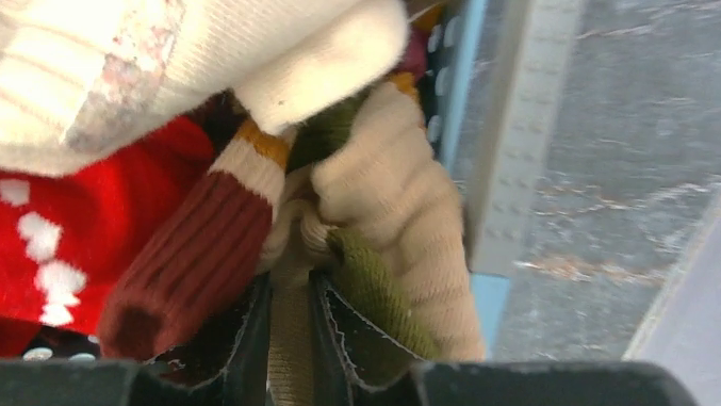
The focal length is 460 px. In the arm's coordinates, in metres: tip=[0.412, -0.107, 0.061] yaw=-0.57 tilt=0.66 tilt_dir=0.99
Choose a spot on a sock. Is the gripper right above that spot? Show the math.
Sock: pixel (187, 278)
Going straight down, the gripper lands at: (288, 279)
Offset right in the picture ~ -0.020 m
Offset up in the picture ~ 0.019 m
Picture right, in the arm's axes = (cos(yaw), sin(yaw)) = (cos(-0.57), sin(-0.57)) = (0.842, -0.540)
Picture up, in the arm's axes = (-sin(yaw), cos(yaw)) = (0.540, 0.842)
Move = offset right * picture right + offset up * picture up = -0.020 * (0.842, -0.540) + 0.019 * (0.540, 0.842) = (-0.007, 0.027) m
Goal = tip + move = (0.412, -0.107) + (-0.007, 0.027) = (0.405, -0.080) m
Distance to move = sqrt((-0.007)**2 + 0.027**2) = 0.028 m
Lined up (within 0.02 m)? 0.028 >= 0.02, so no
